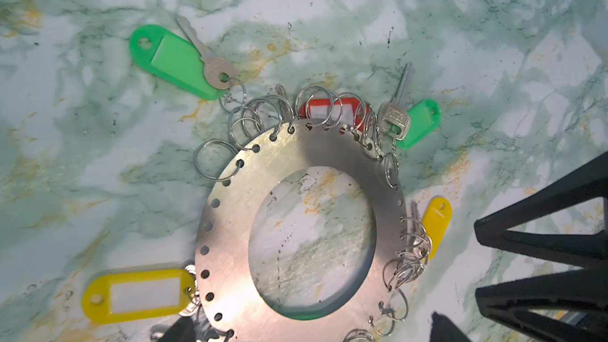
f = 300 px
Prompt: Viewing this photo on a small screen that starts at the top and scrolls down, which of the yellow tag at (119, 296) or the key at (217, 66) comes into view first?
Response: The key

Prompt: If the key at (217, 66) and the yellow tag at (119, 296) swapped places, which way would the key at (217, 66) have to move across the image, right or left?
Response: Left

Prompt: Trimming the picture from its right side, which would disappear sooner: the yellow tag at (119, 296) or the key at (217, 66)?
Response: The key

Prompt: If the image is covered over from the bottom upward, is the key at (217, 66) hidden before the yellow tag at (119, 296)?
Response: No

